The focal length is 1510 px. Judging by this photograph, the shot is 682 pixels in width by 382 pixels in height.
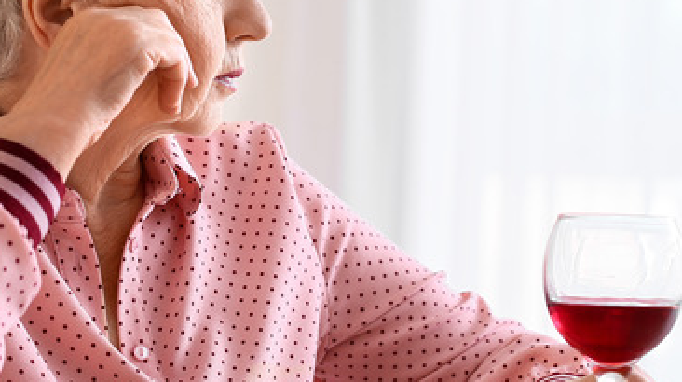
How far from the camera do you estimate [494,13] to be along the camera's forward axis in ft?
11.7

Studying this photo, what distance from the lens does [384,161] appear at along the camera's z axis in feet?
11.8

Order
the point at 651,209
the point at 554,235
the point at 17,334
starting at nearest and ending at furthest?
the point at 554,235 < the point at 17,334 < the point at 651,209

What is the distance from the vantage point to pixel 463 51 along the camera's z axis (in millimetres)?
3577

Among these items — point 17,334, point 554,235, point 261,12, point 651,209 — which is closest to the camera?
point 554,235

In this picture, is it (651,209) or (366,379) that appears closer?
(366,379)

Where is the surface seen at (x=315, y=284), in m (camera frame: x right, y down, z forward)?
(-0.03, 0.11, 1.73)

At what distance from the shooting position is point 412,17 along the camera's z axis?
358 cm

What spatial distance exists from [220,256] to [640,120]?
6.35 ft

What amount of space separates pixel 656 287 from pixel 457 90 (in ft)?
8.00

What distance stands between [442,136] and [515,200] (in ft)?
0.75

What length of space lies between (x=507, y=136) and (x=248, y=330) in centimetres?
198

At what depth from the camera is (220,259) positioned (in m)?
1.68

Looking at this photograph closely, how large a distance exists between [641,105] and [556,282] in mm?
2317

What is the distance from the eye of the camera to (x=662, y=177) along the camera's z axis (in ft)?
11.2

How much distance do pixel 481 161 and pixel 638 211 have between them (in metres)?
0.38

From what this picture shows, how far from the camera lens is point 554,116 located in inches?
138

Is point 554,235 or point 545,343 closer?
point 554,235

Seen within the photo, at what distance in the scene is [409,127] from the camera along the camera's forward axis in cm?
359

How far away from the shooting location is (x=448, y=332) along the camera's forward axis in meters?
1.73

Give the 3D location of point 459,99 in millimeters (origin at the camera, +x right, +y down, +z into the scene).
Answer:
(275, -214, 3583)

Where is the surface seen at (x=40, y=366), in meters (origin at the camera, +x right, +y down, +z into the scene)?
(-0.29, 0.17, 1.43)

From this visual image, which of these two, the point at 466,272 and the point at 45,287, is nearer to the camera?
the point at 45,287
